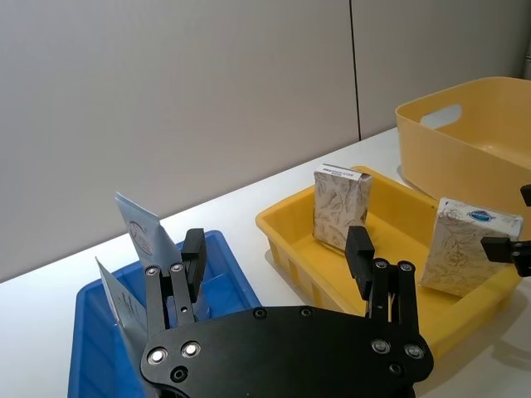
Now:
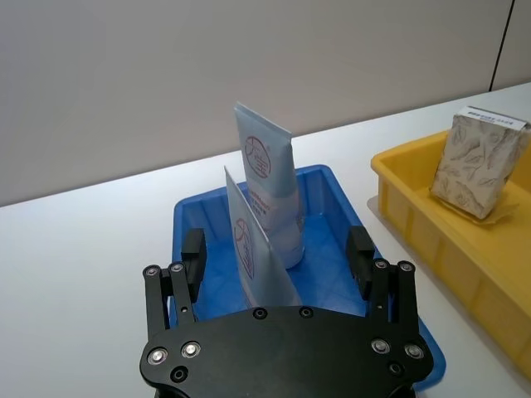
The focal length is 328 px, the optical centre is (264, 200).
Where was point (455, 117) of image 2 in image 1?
[315, 173]
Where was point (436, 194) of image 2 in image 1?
[318, 238]
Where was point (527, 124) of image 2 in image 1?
[363, 175]
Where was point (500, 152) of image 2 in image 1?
[351, 199]
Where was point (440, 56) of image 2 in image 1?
[312, 118]
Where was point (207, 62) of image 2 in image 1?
[100, 150]
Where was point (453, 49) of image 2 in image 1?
[321, 111]
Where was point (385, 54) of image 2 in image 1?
[264, 122]
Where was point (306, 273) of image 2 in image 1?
hidden
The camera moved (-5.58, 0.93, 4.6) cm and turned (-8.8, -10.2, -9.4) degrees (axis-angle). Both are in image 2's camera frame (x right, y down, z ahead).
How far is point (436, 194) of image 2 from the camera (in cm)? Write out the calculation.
In image 1: (318, 238)
Lens distortion: small
Without the rotation = (318, 238) rotated by (8.8, 10.2, 9.4) degrees = (376, 202)
Shift in x = 376 − 436 = -60 px
Pixels from centre = 376 − 264 = 112 px
Depth = (focal length × move right − pixels from centre × move ahead) / shift = (328 × (-5.58) − 112 × 4.6) / (-60) = (-1830.24 − 515.2) / (-60) = -2345.44 / (-60) = 39.1 cm
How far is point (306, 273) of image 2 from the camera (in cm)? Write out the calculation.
In image 1: hidden, so can't triangulate
Depth ≈ 35.2 cm
